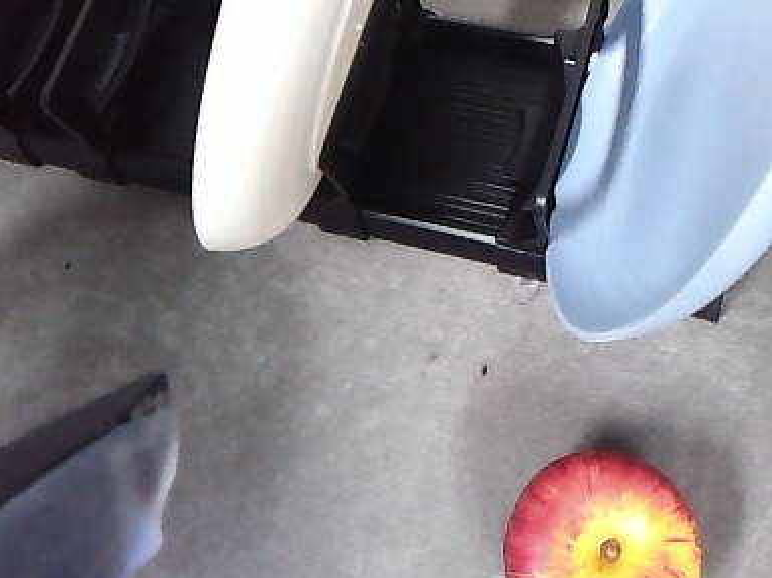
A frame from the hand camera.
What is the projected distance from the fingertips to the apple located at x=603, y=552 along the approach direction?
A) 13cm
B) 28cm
A) 13cm
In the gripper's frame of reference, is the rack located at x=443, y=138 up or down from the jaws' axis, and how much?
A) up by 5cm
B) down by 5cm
B) down by 5cm
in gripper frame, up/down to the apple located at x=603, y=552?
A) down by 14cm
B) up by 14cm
A) down by 14cm
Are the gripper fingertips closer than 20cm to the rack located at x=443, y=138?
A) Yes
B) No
B) No
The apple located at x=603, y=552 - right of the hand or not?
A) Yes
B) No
A) Yes
